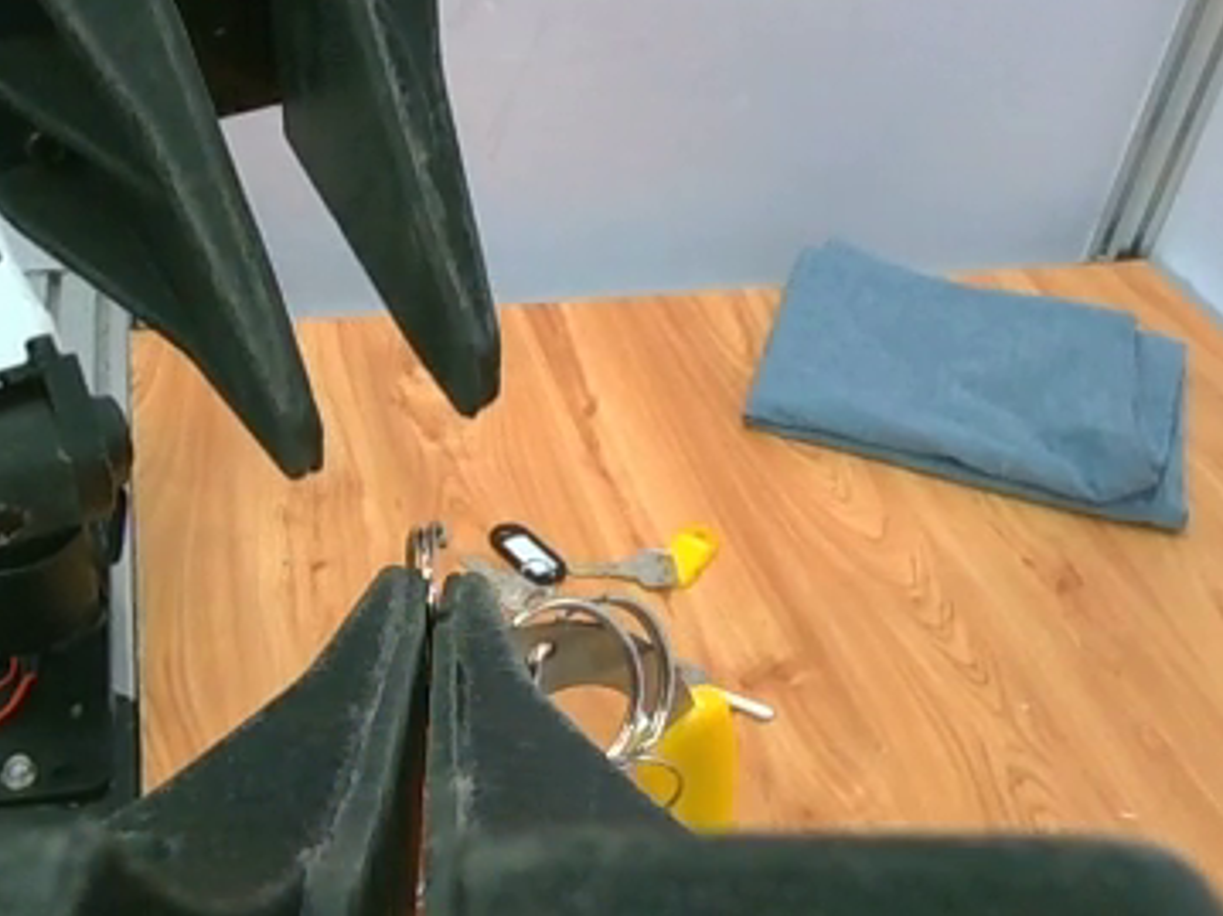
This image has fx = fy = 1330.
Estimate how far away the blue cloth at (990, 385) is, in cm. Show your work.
Physical size ≈ 23.6 cm
Endpoints: (773, 334), (1180, 430)
Apparent size = √((1180 - 773)² + (430 - 334)²) = 418 px
Distance = focal length · physical size / apparent size = 1330 · 23.6 / 418 = 75.1 cm
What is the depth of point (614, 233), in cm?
90.8
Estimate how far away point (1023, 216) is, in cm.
97.5
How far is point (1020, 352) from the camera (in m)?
0.808
